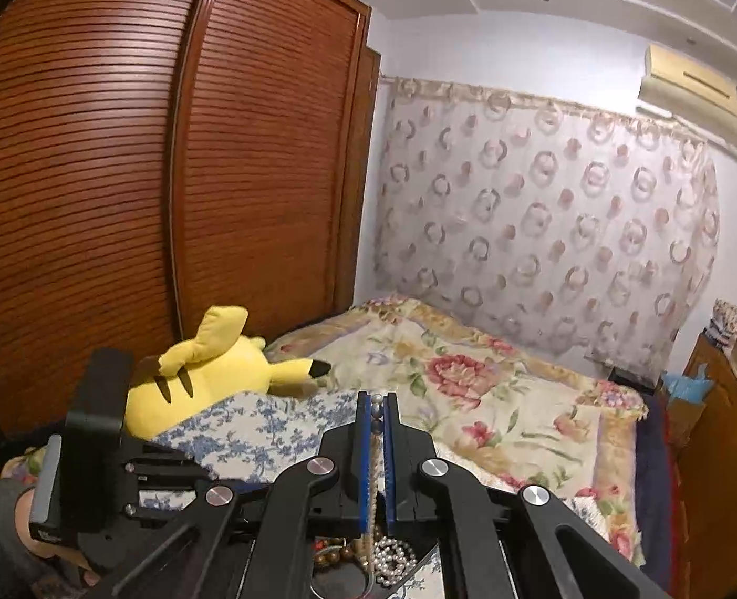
what's the real distance point (535, 310) to the wooden wardrobe @ (116, 179)
Roughly is fine. -> Estimated: 212 cm.
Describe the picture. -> A black gripper holds a string of beads above a dark container in a bedroom with a floral bed, a yellow plush toy, a patterned curtain and large brown louvered doors.
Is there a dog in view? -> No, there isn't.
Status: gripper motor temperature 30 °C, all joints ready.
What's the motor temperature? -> The gripper motor is at 30 °C.
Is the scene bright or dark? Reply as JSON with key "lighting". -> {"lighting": "bright"}
